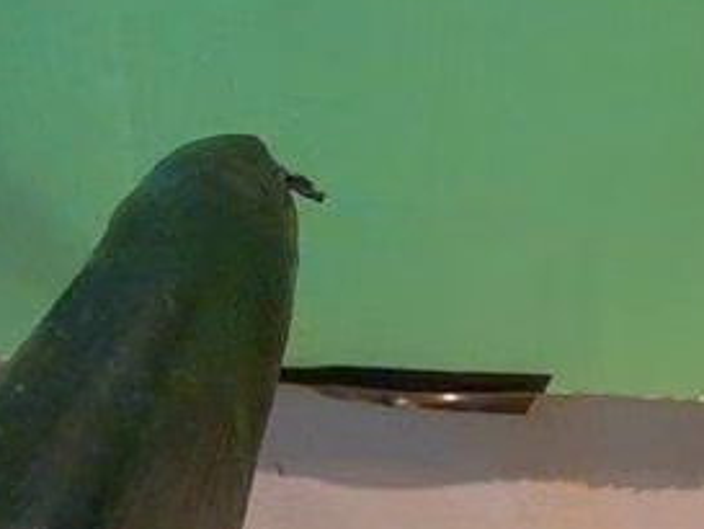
(1) What's the depth to point (96, 153)?
Solution: Around 8.7 in.
(2) Depth-wise, how much farther is point (367, 432) than point (702, 158)?
Solution: Looks like 2.8 in.
(3) Estimate depth: point (220, 341).
Solution: The camera is 3.0 in from point (220, 341).
